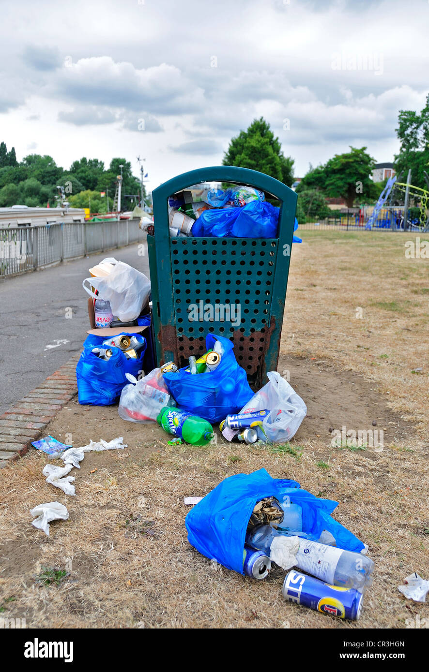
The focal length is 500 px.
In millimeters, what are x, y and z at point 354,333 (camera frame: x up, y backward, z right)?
(34, -6289, 1769)

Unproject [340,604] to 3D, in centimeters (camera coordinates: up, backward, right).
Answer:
(-100, -185, 47)

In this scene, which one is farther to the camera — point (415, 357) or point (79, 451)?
point (415, 357)

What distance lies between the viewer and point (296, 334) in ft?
20.4

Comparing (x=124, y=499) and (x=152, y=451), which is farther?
(x=152, y=451)

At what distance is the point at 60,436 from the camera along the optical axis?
3.33m

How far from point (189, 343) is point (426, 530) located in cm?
198

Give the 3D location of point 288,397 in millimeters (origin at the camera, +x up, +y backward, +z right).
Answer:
(-409, -3318, 493)

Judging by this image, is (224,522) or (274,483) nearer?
(224,522)

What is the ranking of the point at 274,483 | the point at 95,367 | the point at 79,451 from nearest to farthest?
the point at 274,483 < the point at 79,451 < the point at 95,367

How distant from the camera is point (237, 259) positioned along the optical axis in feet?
11.6

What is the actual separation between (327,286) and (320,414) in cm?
695

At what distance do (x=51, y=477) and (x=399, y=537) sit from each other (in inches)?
71.8

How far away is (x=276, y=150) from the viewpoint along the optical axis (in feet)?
196

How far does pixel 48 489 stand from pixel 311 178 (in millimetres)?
62383

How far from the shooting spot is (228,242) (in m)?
3.50

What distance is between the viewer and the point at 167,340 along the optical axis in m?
3.69

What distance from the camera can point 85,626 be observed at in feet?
5.89

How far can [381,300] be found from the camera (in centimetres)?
869

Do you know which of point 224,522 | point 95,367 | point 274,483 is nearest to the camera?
point 224,522

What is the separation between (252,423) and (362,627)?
1550mm

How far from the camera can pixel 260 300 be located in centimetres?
361

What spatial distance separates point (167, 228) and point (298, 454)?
1752 mm
